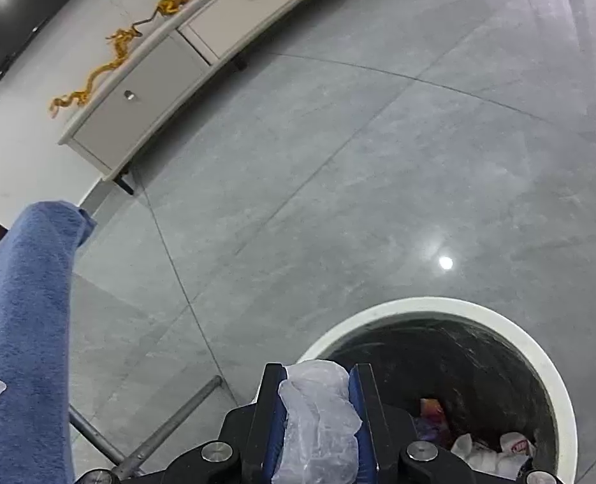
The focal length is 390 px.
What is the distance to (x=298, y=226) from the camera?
0.835 metres

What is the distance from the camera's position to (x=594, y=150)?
20.81 inches

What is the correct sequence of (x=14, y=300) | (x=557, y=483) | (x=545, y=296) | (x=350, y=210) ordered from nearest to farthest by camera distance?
1. (x=557, y=483)
2. (x=14, y=300)
3. (x=545, y=296)
4. (x=350, y=210)

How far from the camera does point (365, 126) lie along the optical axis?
35.65 inches

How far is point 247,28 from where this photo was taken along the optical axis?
146.4 centimetres

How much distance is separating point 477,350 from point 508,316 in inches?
10.28

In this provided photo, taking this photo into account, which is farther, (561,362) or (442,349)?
(561,362)

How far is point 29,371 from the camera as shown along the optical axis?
0.842 ft

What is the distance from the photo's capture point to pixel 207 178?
3.967ft

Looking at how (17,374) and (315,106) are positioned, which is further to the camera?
(315,106)

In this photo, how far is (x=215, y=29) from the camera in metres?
1.405

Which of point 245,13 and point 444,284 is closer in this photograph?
point 444,284

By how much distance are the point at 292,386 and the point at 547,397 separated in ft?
0.659

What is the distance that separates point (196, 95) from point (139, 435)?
1515 millimetres

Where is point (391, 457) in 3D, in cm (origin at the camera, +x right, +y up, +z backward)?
(2.0, -4.5, -7.3)

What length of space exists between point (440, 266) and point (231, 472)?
574 mm

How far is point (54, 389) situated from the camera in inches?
10.61

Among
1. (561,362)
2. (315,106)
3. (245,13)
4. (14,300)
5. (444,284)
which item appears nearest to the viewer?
(14,300)

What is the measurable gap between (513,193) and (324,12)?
1.374 meters

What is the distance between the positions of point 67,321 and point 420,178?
63.0cm

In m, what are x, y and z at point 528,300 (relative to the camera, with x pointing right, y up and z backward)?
(0.323, -0.077, -0.480)

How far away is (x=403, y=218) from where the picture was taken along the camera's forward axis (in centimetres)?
68.9

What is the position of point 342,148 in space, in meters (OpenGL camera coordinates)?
(0.103, 0.222, -0.904)
